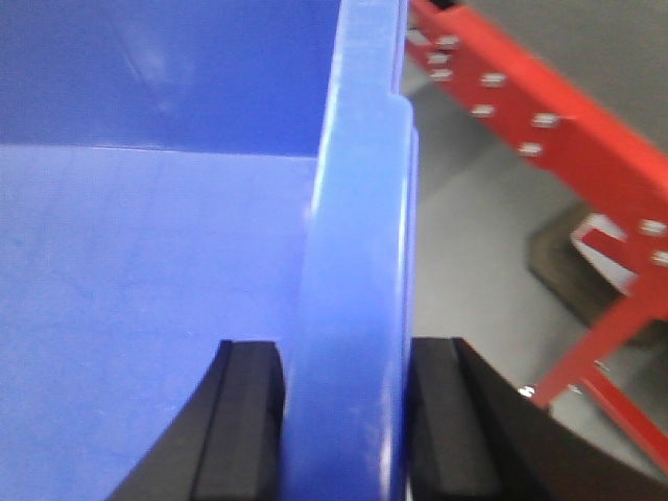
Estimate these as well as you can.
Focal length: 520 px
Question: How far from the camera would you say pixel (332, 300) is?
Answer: 3.9 in

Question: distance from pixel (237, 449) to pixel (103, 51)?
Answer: 9.5 in

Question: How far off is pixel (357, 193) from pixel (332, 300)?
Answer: 1.0 in

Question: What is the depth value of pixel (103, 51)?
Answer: 10.2 in

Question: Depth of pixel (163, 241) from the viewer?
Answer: 11.5 in

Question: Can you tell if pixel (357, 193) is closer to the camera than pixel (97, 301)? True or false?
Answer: true

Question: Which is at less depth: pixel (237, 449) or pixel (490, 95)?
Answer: pixel (237, 449)

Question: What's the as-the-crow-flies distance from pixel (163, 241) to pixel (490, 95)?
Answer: 20.0 in

